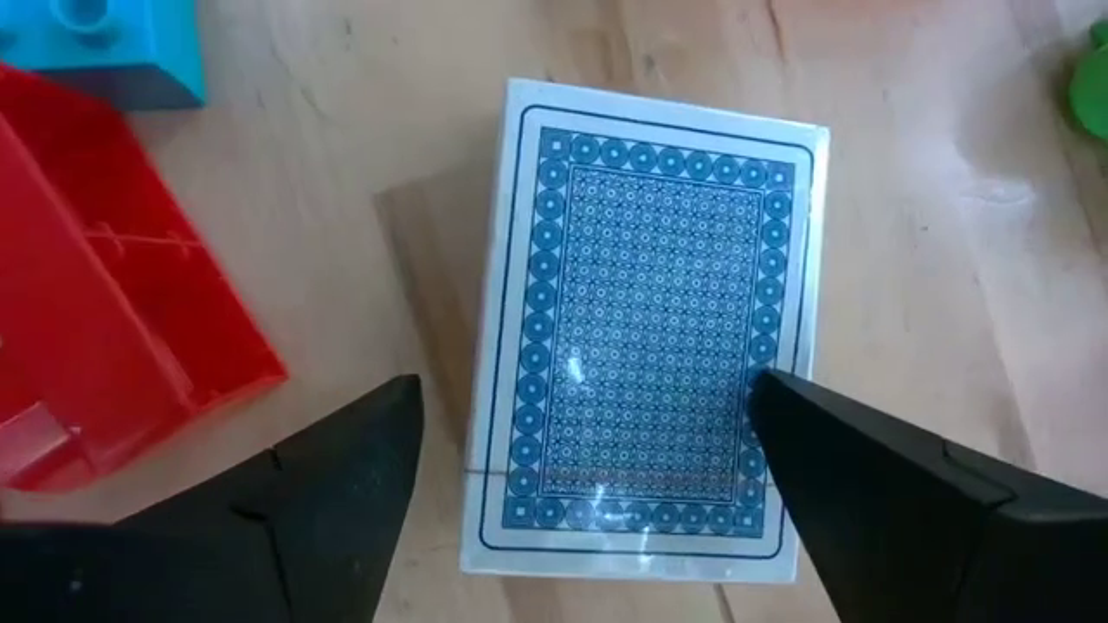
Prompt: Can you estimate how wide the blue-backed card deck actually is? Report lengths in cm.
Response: ~6.3 cm

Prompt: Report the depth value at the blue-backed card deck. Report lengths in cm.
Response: ~10.3 cm

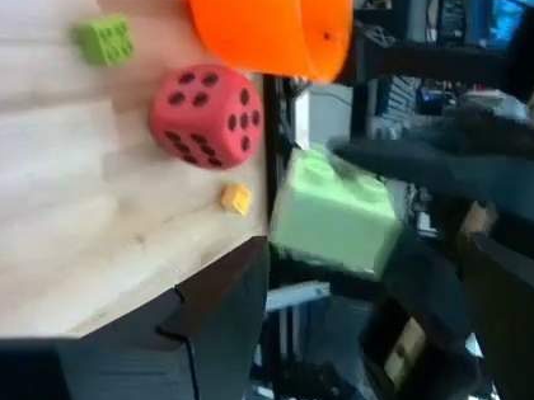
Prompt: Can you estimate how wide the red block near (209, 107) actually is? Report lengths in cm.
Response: ~10.8 cm

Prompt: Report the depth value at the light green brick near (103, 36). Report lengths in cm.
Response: ~30.8 cm

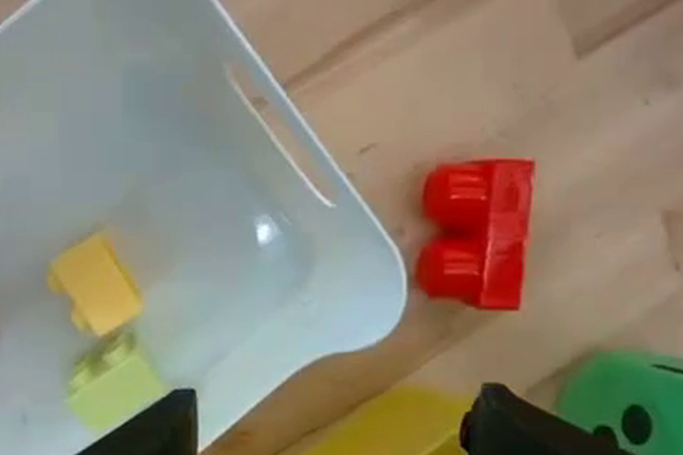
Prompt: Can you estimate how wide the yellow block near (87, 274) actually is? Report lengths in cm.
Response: ~2.2 cm

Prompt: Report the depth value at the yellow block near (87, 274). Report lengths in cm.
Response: ~21.5 cm

